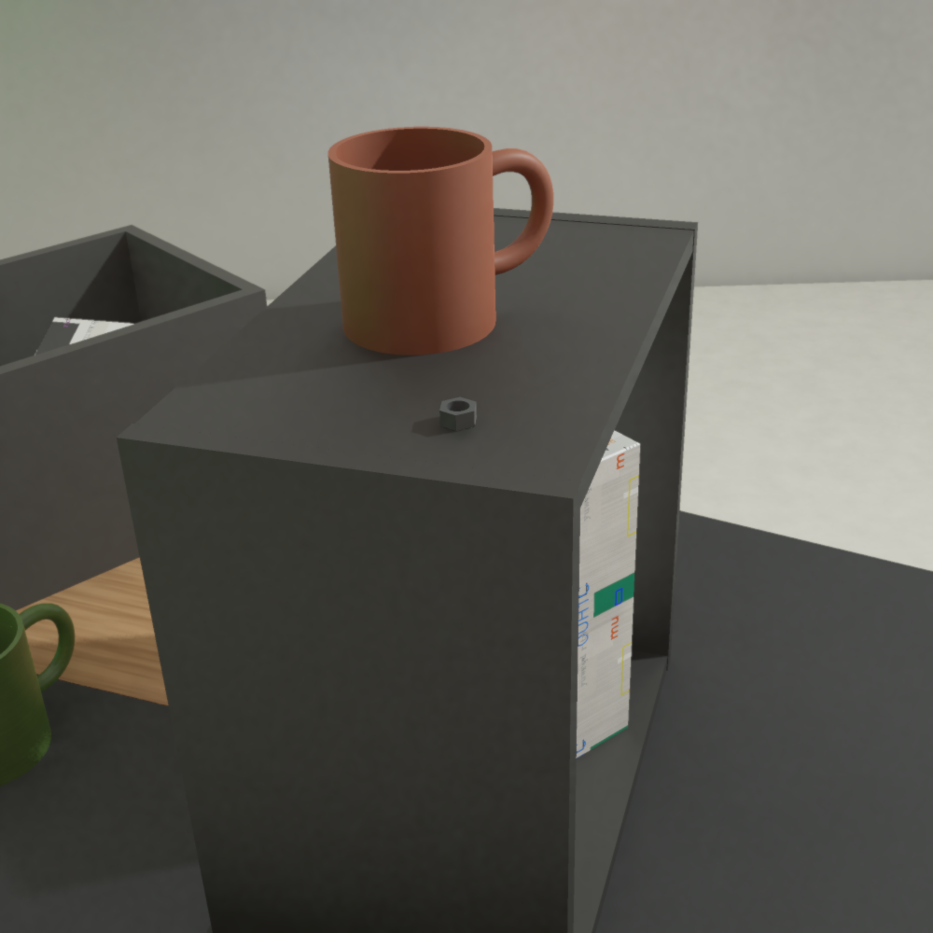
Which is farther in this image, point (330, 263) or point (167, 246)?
point (167, 246)

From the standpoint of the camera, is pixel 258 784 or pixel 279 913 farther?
pixel 279 913

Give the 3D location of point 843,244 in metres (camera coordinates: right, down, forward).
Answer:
(1.109, -0.651, 3.690)

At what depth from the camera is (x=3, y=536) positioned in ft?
2.73

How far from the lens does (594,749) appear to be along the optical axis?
70.8 centimetres

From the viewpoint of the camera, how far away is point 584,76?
135.67 inches

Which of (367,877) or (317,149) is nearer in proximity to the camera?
(367,877)

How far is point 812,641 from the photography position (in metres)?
0.80

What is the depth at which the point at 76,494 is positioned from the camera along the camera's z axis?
0.86 m

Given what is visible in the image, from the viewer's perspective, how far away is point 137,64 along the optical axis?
3.43m

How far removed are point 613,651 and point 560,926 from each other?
0.619ft

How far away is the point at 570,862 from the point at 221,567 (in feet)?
0.60

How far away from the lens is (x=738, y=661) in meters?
0.79

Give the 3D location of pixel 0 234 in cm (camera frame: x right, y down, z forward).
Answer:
(-136.0, -67.7, 366.7)

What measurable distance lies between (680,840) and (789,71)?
315.4 centimetres

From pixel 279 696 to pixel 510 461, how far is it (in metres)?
0.15

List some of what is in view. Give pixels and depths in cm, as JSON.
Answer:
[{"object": "nut", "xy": [458, 413], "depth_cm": 45.9}]

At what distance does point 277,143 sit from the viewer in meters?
3.54
